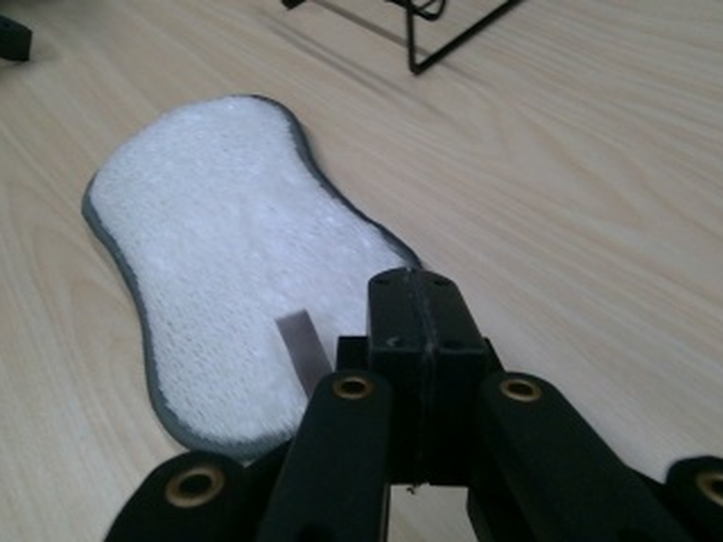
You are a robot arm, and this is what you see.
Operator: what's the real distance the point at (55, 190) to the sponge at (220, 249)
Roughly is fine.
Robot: 11 cm
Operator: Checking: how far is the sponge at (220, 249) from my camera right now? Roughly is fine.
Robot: 19 cm
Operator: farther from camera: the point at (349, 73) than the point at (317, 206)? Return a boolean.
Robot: true
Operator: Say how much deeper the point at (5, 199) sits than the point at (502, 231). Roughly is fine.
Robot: 5 cm
